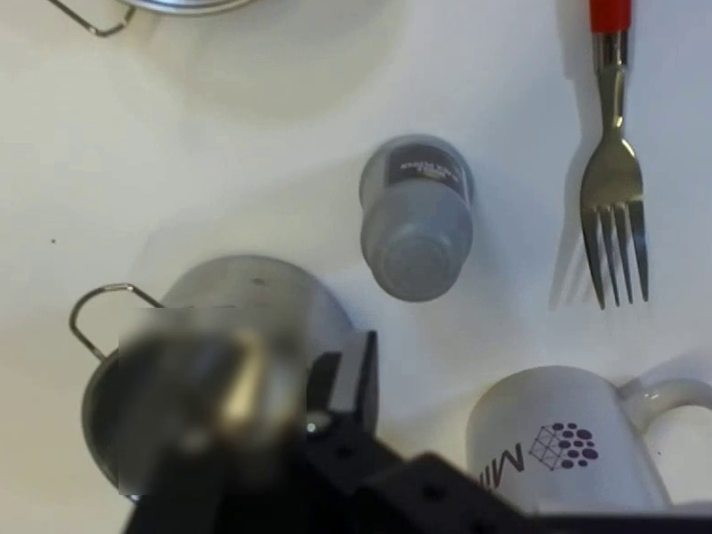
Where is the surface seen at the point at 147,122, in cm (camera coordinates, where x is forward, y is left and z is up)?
(26.0, 7.7, 5.4)

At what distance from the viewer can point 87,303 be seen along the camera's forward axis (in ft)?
0.97

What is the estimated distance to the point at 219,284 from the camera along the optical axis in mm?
252

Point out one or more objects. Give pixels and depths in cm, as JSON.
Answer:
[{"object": "white mug", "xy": [567, 443], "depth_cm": 22.3}, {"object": "salt shaker", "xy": [416, 213], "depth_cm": 19.6}, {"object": "fork", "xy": [613, 172], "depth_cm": 23.9}]

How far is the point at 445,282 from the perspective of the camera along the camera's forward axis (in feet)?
0.65

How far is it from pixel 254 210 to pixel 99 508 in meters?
0.18

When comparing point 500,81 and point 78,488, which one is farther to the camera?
point 78,488

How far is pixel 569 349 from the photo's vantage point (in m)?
0.28

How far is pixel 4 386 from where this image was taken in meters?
0.32

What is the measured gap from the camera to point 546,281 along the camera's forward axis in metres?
0.27

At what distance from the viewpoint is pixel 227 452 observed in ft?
0.35

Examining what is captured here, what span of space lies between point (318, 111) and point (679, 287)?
0.526ft

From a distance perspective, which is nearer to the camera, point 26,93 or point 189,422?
point 189,422

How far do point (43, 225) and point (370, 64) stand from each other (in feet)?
0.48

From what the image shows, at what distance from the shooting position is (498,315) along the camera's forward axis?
0.28 meters

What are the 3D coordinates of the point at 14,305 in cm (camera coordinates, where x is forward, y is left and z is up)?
(30.1, 14.4, -1.7)

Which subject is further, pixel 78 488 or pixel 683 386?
pixel 78 488

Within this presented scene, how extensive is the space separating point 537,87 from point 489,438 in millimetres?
131
